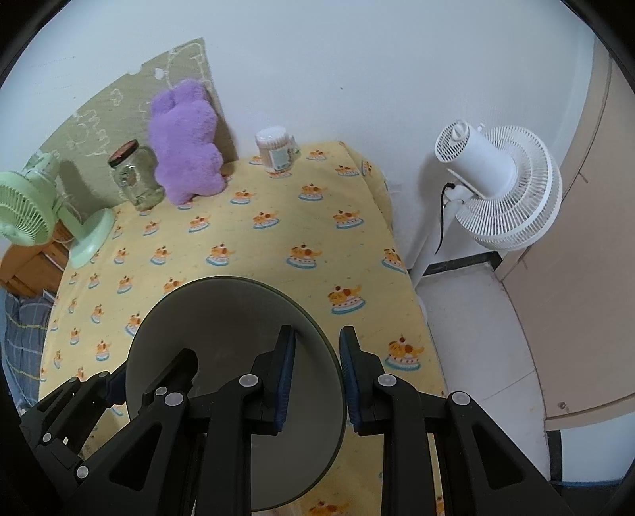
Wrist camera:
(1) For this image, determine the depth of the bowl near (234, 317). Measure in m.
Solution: 0.135 m
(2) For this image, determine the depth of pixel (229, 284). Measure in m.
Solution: 0.126 m
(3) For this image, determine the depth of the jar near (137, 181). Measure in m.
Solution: 0.344 m
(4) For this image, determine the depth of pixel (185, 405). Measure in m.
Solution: 0.063 m
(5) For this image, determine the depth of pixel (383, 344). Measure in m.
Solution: 0.234 m
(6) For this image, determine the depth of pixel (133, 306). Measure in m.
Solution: 0.287 m
